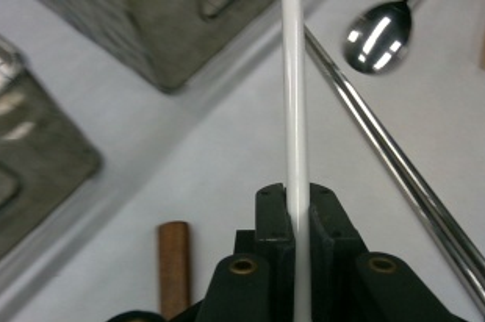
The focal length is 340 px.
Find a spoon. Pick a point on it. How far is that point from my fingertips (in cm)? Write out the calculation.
Where the fingertips would meet: pixel (293, 210), depth ≈ 11.4 cm
Spoon: pixel (380, 30), depth ≈ 21.3 cm
Ahead = object depth - fingertip depth = 21.3 - 11.4 = 9.9 cm
Right of the fingertips ≈ 6.4 cm
Down from the fingertips ≈ -10.7 cm
Total distance = √(ahead² + right² + down²) = √(9.9² + 6.4² + (-10.7)²) = 15.9 cm
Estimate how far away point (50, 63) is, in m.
0.210
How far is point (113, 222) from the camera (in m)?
0.175
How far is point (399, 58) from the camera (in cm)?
21.8
